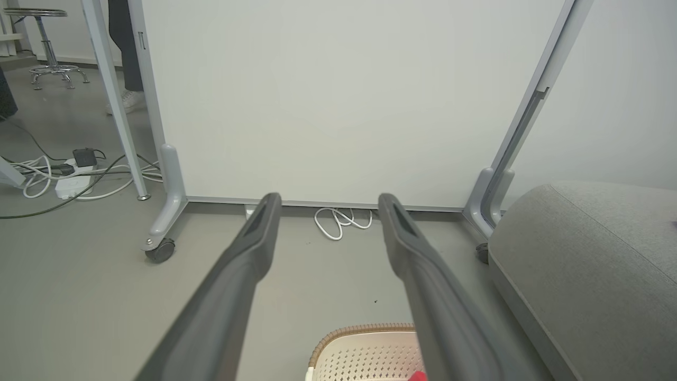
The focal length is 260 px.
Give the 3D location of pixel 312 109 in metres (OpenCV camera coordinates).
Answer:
(-0.065, -0.188, 0.663)

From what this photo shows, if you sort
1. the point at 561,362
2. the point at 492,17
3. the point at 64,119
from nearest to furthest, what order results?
the point at 561,362
the point at 492,17
the point at 64,119

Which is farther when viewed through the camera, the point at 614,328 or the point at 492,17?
the point at 492,17

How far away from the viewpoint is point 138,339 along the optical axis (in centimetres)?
48.3

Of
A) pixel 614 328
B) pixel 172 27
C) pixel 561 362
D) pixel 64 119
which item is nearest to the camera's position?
pixel 614 328

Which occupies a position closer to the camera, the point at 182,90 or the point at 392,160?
the point at 182,90

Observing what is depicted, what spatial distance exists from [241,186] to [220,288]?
740 millimetres

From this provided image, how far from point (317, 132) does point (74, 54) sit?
8.985 ft

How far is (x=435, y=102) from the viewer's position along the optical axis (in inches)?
26.93

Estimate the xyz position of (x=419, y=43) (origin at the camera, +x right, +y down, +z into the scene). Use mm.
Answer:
(191, -328, 605)

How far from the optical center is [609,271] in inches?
15.20

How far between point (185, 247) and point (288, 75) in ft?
1.722

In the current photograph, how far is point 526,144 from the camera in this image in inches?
30.83

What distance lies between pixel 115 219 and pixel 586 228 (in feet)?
3.736

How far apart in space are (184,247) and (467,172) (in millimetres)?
858

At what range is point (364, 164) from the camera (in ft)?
2.506

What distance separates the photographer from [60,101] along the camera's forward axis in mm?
1495

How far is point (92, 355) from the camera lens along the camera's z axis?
1.461 ft

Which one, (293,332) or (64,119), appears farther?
(64,119)

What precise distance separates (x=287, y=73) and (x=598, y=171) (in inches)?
42.25

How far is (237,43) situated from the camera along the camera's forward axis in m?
0.568

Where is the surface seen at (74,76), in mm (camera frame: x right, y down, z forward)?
(-2093, -846, 1944)

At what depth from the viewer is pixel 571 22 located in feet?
1.981
